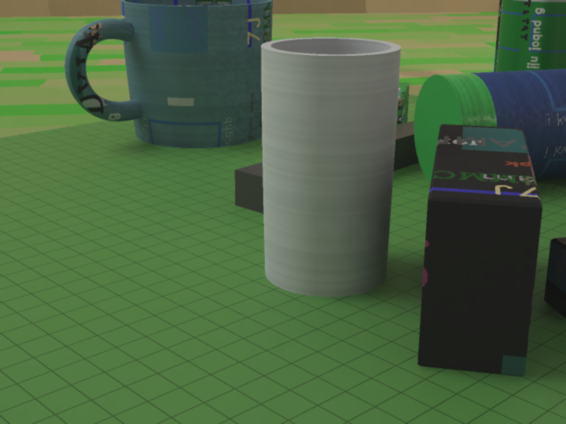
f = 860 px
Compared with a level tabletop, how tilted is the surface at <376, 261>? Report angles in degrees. 89 degrees
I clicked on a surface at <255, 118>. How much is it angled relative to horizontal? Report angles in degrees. 84 degrees
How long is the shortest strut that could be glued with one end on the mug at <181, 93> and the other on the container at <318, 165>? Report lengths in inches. 6 in
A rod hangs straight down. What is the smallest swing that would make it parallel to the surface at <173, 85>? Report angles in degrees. 4 degrees
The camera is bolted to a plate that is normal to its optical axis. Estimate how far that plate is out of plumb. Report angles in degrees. 18 degrees
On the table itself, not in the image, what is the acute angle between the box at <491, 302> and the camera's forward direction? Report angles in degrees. 12 degrees
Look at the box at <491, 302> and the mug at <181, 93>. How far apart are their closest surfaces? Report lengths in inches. 6 in
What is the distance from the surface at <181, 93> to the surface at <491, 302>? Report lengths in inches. 10 in
